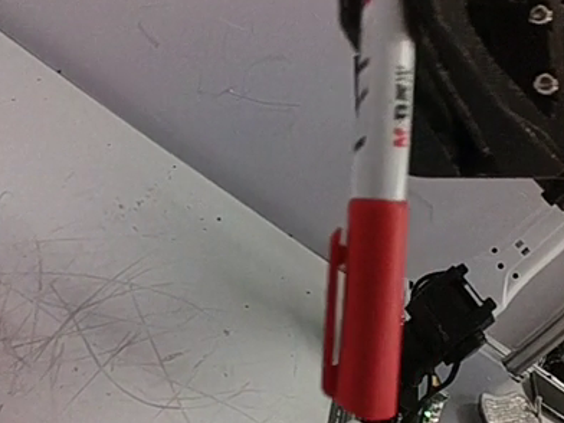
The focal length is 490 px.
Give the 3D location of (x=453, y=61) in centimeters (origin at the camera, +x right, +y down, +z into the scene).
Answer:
(3.4, -3.0, 9.1)

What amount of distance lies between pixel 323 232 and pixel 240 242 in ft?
0.473

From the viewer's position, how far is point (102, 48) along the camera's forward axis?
65.2cm

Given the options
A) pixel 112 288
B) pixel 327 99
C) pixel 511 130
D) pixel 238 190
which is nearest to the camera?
pixel 511 130

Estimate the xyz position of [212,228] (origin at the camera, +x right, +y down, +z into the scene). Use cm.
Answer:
(-8.5, 2.0, 59.3)

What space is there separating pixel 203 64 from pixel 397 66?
592 mm

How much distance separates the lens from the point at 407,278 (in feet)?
2.348

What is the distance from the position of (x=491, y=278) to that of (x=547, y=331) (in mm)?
324

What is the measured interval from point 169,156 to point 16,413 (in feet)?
1.381

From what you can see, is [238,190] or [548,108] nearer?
[548,108]

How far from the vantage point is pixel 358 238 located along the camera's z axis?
8.2 centimetres

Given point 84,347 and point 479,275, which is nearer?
point 84,347

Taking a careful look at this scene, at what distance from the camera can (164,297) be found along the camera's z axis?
1.526 feet

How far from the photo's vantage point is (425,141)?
0.437ft

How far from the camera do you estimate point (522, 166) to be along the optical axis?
12.6cm

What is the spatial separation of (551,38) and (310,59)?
50.8 cm

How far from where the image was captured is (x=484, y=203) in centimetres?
63.8

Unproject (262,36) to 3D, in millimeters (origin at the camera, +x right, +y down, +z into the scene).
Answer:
(-27, -224, 603)

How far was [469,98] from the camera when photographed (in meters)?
0.102

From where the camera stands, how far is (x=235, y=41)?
61.3 cm

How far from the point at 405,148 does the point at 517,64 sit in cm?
6.7

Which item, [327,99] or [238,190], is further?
[238,190]

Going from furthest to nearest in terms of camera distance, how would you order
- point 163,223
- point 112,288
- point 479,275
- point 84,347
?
point 163,223 > point 479,275 > point 112,288 > point 84,347
